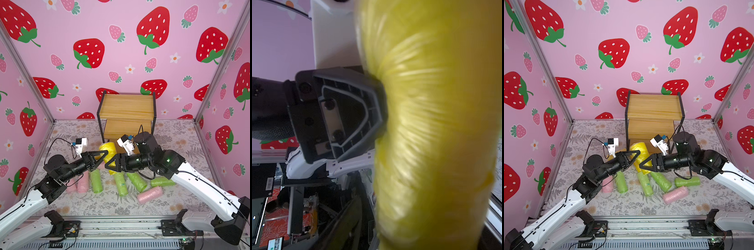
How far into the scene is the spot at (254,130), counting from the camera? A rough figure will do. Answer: 18 cm
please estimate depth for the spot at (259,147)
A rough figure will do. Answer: 67 cm
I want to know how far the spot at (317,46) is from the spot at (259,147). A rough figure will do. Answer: 70 cm
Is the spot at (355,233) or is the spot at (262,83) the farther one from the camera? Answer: The spot at (262,83)
